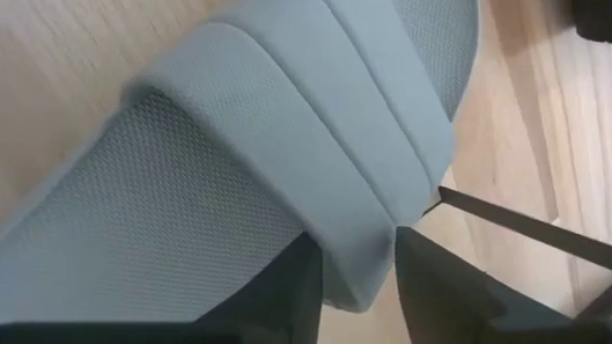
Estimate how far from the lens the grey-green slide at pixel (250, 138) is.
[a] 4 in [b] 6 in
a
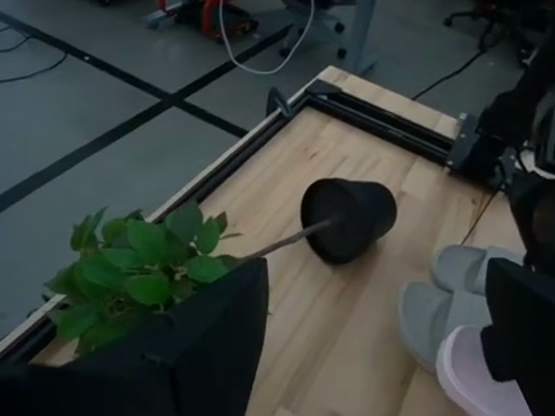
Estimate how far from the lens the spot at (243, 78) is.
[a] 48 in [b] 100 in
b
